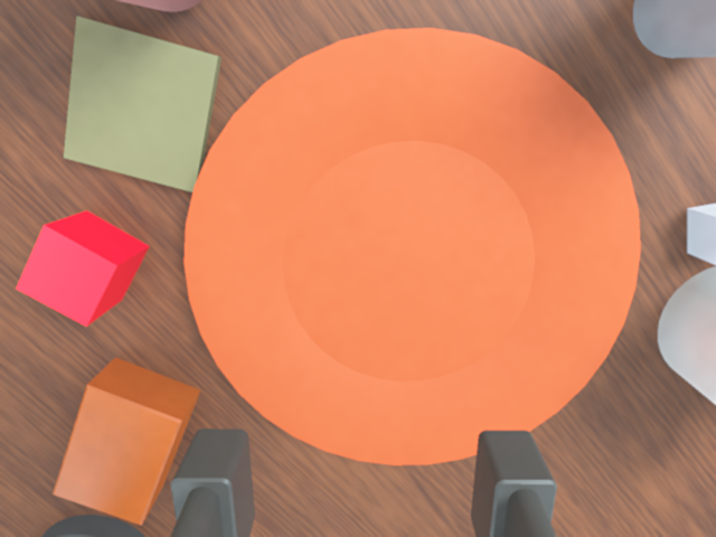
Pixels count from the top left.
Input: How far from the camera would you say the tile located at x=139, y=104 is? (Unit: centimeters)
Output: 25.5 centimeters
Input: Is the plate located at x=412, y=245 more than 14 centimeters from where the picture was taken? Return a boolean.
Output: True
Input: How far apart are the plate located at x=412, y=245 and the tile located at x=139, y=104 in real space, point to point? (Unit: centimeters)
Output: 16.0 centimeters
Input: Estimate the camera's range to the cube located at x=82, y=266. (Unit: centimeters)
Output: 24.7 centimeters
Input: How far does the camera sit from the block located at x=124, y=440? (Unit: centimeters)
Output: 28.1 centimeters
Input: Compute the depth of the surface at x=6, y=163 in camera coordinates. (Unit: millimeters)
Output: 271 millimeters
